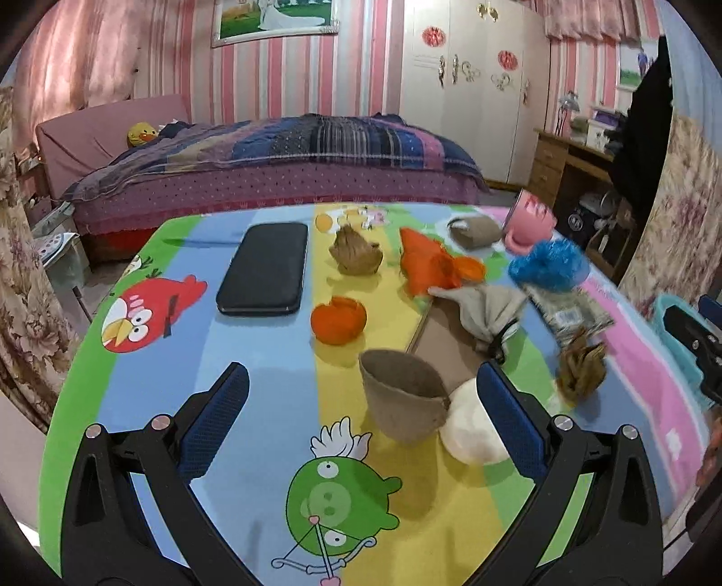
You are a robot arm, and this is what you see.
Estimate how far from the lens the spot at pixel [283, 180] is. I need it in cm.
99.0 cm
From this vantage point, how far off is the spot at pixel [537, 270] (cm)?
26.7 cm
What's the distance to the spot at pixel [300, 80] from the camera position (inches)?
87.3 in
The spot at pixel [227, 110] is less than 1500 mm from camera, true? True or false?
false
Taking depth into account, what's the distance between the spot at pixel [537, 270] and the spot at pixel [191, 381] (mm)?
352 mm
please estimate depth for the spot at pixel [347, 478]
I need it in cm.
13.5 cm
